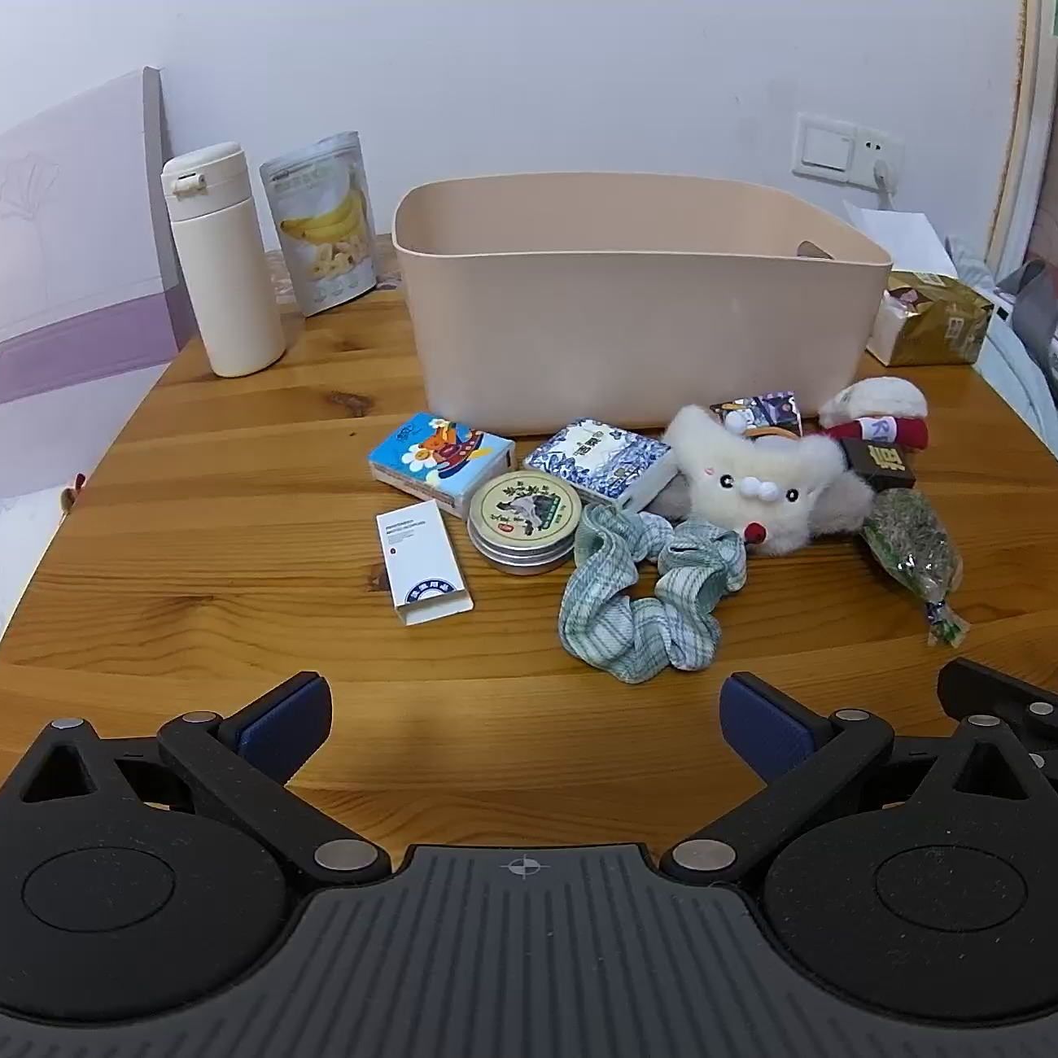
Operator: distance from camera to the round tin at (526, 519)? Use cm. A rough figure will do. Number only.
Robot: 27
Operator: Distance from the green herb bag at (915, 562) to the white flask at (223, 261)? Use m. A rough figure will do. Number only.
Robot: 0.45
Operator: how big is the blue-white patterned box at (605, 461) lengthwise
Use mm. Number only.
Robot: 66
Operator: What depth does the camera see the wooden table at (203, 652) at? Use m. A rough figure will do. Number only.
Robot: 0.24
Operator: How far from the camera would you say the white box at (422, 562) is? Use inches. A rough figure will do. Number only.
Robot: 10
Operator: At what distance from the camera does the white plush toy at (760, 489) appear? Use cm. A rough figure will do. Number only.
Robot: 25
